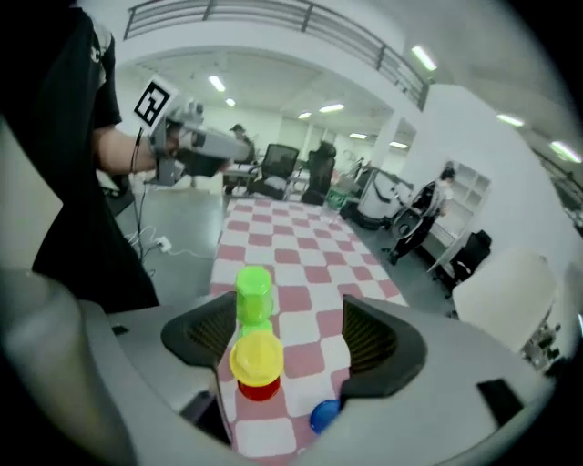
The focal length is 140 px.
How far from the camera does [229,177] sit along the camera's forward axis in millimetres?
2438

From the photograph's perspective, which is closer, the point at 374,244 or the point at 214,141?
the point at 214,141

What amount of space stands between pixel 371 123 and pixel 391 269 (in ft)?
16.59

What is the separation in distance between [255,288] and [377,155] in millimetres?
3424

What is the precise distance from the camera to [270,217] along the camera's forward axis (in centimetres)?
60.8

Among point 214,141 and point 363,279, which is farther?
point 363,279

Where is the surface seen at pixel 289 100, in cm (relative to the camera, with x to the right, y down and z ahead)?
(3.5, -443.7, 374.9)

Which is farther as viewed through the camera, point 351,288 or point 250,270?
point 351,288

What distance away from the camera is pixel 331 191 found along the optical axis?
60.4 centimetres

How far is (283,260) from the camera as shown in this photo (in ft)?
1.39

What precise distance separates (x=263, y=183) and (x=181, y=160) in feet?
5.92

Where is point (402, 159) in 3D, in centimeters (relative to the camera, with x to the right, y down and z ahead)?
(462.4, -280.9, 431.4)

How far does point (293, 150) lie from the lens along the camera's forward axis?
1.79 meters

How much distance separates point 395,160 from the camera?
179.85 inches

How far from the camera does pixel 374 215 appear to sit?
2.33 metres

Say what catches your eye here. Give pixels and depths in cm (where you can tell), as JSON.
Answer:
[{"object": "yellow cup", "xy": [257, 356]}, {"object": "green cup", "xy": [253, 289], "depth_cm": 16.4}, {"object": "red cup", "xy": [259, 392]}, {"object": "blue cup", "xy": [323, 415]}]

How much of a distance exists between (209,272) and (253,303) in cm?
121.3

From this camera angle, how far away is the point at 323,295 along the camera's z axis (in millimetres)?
349
